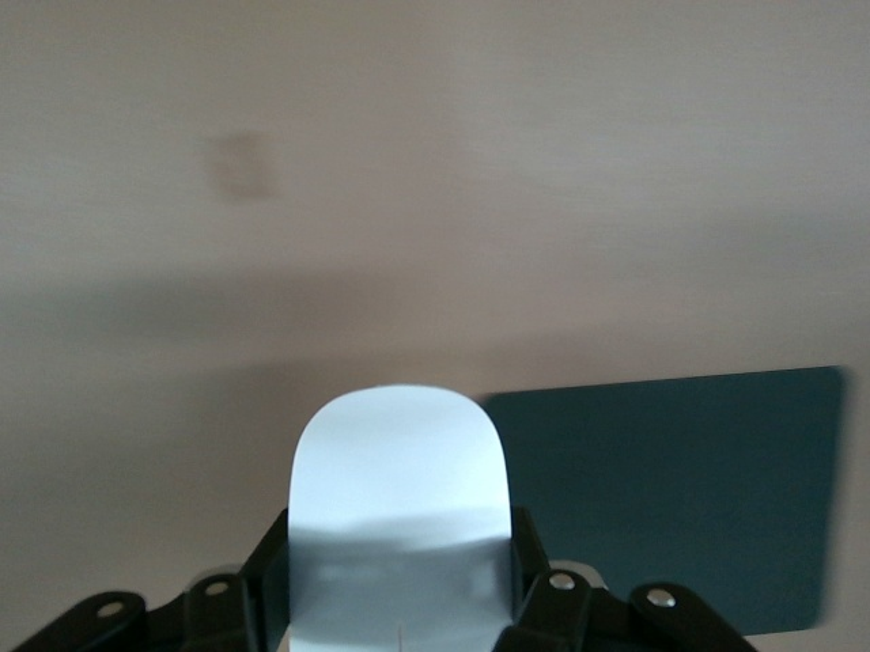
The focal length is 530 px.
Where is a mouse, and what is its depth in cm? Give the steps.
Location: (400, 504)
Edges: (288, 518), (510, 518)
Size in the image = 510 - 288 = 222 px
Actual size ≈ 5.7 cm
Depth = focal length × actual size / size in the image = 530 × 5.7 / 222 = 13.6 cm
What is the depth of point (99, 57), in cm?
22.4
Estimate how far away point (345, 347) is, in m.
0.258
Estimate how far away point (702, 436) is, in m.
0.283
